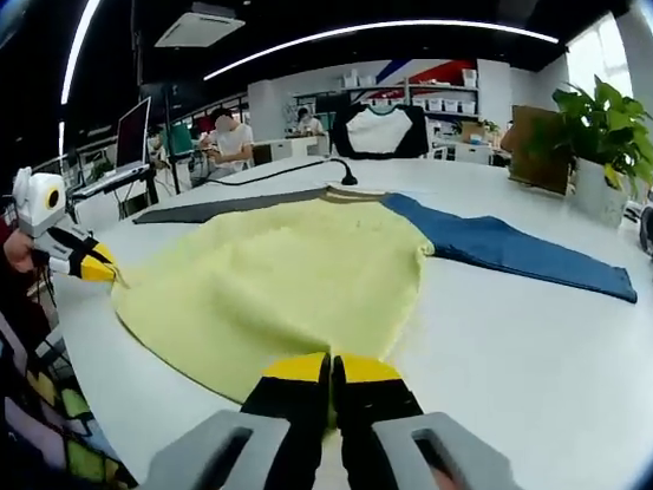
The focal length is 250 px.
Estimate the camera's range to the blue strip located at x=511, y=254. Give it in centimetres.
23.3 cm
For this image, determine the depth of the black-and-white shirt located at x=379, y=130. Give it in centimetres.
108.9 cm
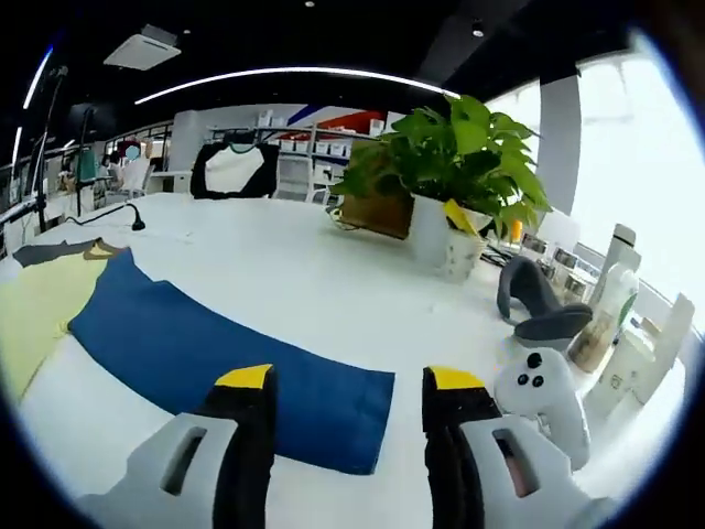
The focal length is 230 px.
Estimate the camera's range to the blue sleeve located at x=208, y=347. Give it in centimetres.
15.7 cm
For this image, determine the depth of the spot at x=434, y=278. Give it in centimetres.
38.2 cm
